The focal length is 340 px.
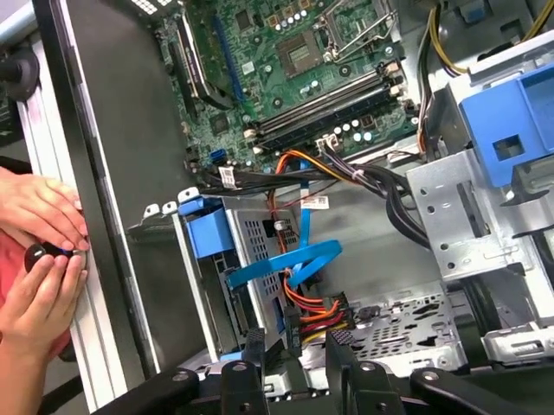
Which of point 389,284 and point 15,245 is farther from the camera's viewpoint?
point 15,245

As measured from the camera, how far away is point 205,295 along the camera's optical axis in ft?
0.789

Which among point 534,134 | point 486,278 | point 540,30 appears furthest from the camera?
point 540,30

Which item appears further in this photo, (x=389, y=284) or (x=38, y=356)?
(x=38, y=356)

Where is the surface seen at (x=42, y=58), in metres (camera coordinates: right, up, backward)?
(-0.364, 0.242, -0.531)

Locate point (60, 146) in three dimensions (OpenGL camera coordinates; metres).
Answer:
(-0.329, 0.101, -0.519)

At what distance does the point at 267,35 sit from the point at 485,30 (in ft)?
0.689

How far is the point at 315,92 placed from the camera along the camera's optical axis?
1.149ft

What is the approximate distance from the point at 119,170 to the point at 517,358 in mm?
282

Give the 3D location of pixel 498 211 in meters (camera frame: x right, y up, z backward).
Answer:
(0.110, 0.001, -0.168)

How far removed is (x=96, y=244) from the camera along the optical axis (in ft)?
0.814

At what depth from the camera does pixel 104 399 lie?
0.484 metres

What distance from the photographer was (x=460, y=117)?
17.6cm

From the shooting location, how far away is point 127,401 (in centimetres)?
9.3

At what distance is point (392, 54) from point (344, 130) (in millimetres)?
84

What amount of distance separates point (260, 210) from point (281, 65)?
0.171 metres

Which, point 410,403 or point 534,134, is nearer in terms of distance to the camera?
point 410,403

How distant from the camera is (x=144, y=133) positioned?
0.336m

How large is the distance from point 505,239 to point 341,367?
0.365 feet

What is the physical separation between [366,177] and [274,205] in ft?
0.282

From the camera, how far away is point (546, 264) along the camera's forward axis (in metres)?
0.163

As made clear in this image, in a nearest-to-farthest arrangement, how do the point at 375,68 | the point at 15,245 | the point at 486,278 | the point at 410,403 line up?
the point at 410,403 → the point at 486,278 → the point at 375,68 → the point at 15,245

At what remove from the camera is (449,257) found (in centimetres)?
17.5
